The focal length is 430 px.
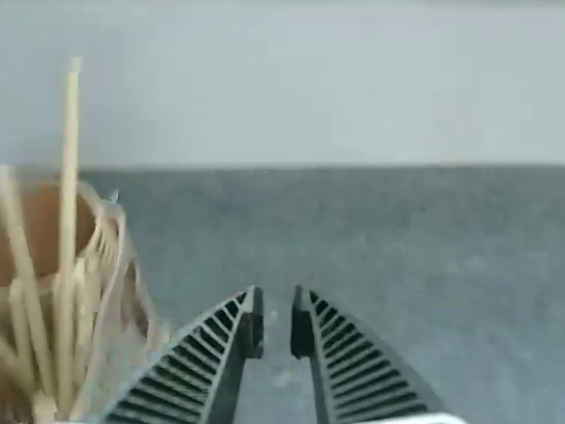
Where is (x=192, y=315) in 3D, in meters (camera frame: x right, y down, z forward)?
(-0.079, 0.091, 0.387)

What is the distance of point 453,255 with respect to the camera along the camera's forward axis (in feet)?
1.426

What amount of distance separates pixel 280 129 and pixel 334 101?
66 millimetres

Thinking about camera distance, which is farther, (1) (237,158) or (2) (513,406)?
(1) (237,158)

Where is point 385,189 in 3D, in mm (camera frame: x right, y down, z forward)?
(118, -25, 491)

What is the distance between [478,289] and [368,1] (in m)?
0.281

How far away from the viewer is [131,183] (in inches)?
19.19

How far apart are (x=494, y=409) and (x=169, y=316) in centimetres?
27.7

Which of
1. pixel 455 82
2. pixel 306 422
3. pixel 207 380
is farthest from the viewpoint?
pixel 455 82

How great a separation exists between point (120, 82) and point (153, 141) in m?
0.073

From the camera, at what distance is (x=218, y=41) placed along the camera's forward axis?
40.0 centimetres

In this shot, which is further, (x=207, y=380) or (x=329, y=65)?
(x=329, y=65)

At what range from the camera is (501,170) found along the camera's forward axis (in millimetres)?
518

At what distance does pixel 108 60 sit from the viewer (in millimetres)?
411

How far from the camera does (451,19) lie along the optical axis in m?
0.389

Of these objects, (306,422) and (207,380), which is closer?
(207,380)

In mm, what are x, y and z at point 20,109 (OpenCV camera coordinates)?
(-263, -103, 449)

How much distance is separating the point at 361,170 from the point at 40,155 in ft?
1.183

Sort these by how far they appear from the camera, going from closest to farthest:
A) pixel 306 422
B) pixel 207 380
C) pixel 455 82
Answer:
pixel 207 380 → pixel 306 422 → pixel 455 82

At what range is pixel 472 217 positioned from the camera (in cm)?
46.7

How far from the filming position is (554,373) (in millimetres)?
359

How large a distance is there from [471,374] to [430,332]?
0.149ft

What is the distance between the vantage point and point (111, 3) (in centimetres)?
37.2
